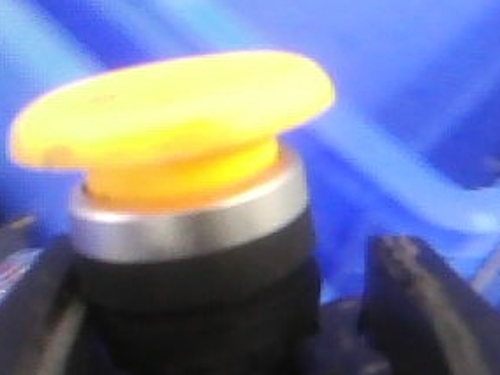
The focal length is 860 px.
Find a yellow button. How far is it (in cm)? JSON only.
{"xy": [178, 132], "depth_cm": 8.0}
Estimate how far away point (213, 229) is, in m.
0.084
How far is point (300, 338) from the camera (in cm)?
9.1
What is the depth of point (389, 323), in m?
0.093
